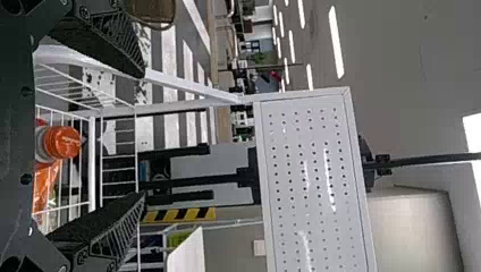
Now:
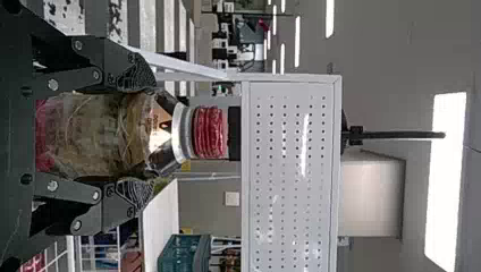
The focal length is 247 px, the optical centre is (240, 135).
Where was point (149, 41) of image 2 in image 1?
[171, 98]
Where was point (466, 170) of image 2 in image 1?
out of view
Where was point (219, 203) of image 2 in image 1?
[248, 253]
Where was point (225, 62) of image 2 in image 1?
[243, 114]
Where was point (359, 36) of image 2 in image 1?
[370, 73]
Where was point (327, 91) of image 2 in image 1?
[336, 102]
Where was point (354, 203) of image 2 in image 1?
[398, 244]
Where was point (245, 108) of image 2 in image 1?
[258, 127]
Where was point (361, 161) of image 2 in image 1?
[397, 196]
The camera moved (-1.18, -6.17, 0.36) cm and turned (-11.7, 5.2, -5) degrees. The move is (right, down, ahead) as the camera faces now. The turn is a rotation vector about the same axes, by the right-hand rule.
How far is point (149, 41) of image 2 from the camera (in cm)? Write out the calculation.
Match in image 1: (171, 98)
Lens distortion: small
With the camera's turn undone = (171, 98) rotated by (11.7, -5.2, 5) degrees = (147, 34)
Disparity in y = 34 − 41 = -7 px, too small to triangulate
Estimated depth ≈ 330.8 cm
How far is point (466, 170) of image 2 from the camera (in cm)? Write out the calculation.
Match in image 1: out of view, so can't triangulate
Estimated depth ≈ 150.5 cm
